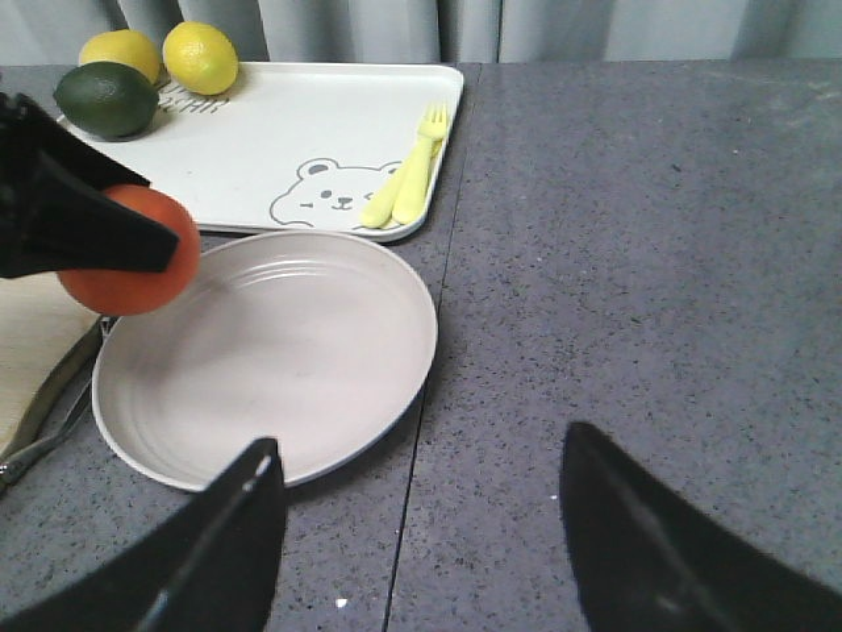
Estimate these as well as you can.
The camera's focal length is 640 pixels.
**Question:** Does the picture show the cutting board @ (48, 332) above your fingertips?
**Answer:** Yes.

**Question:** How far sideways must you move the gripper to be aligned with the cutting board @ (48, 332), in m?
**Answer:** To line the gripper up with the cutting board @ (48, 332), it needs to move 0.236m to the left.

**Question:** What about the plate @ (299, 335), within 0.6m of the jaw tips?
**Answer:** yes

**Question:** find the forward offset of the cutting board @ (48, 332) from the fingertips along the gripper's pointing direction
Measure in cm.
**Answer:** The cutting board @ (48, 332) lies ahead of the gripper tips, along the gripper axis, by 28.5cm.

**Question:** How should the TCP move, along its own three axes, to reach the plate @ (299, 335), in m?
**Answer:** The hand-frame displacement from the fingertips to the plate @ (299, 335) is 0.076m to the left, 0.091m down and 0.276m forward.

